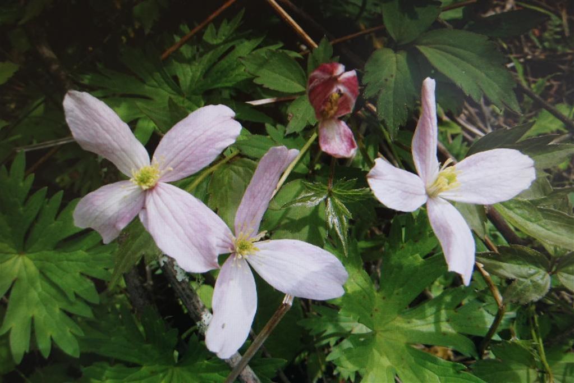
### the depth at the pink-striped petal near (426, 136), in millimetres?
I'd estimate 199 mm.

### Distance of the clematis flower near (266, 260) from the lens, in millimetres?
Roughly 198 mm.

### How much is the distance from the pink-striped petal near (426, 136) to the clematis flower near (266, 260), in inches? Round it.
approx 2 in

